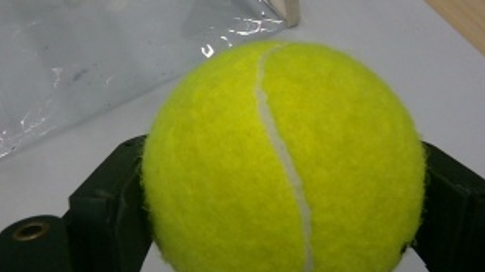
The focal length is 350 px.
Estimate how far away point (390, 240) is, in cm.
6.9
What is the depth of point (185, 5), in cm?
26.9
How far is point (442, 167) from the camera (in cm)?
8.0
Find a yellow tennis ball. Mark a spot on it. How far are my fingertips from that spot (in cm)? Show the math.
Where the fingertips would meet: pixel (271, 156), depth ≈ 11.2 cm
Yellow tennis ball: pixel (283, 163), depth ≈ 6.3 cm
Forward = object depth - fingertip depth = 6.3 - 11.2 = -4.9 cm
Right of the fingertips ≈ -0.2 cm
Down from the fingertips ≈ -0.2 cm
Distance = sqrt(forward^2 + right^2 + down^2) = sqrt((-4.9)^2 + (-0.2)^2 + (-0.2)^2) = 4.9 cm
